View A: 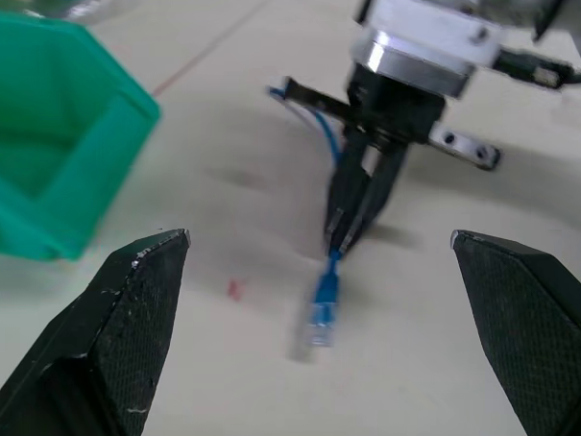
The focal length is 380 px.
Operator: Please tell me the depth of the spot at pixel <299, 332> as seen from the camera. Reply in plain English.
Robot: The camera is 7.3 inches from the spot at pixel <299, 332>.
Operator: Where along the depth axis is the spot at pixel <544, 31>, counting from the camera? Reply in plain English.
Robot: 8.0 inches from the camera.
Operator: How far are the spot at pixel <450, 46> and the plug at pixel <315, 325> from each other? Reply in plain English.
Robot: Around 5.4 inches, point to point.
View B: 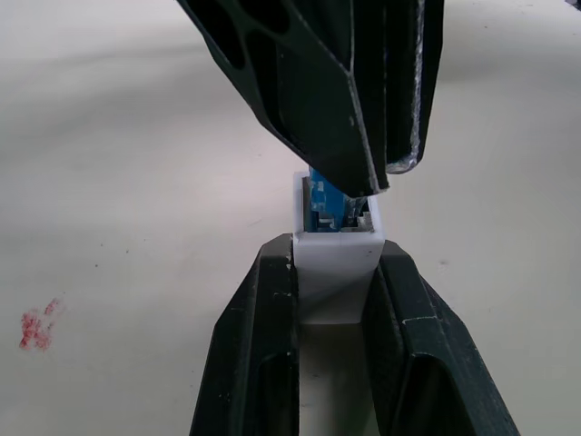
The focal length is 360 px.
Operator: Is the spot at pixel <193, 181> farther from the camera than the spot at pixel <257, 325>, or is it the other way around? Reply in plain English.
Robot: It's the spot at pixel <193, 181>.
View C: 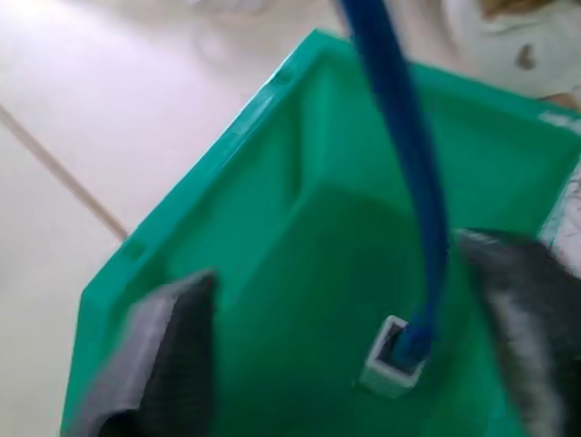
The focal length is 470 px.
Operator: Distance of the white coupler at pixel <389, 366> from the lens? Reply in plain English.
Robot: About 6.1 inches from the camera.
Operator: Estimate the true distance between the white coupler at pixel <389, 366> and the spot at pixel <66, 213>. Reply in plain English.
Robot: Around 6.4 inches.
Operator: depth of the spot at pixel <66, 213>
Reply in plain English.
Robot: I'd estimate 8.6 inches.
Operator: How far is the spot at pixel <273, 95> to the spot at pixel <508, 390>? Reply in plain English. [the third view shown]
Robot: About 4.9 inches apart.
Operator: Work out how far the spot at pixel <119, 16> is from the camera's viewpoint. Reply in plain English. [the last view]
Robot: Approximately 11.9 inches.
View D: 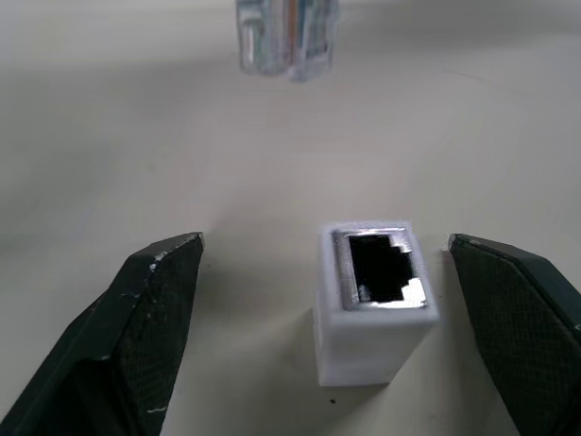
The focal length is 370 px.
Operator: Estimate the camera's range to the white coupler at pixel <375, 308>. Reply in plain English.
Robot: The depth is 2.7 inches.
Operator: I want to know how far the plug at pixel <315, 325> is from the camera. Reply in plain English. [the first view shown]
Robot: Roughly 7.4 inches.
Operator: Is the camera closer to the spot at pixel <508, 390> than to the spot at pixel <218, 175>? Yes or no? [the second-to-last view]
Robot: Yes
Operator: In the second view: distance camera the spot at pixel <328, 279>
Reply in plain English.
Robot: It's roughly 3.1 inches from the lens.
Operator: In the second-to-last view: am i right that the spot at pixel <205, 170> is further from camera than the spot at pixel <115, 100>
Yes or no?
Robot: No
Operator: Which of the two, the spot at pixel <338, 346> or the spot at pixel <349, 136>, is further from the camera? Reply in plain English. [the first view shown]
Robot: The spot at pixel <349, 136> is the more distant one.
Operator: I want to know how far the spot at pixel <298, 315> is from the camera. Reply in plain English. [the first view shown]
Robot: 7.5 inches, roughly.
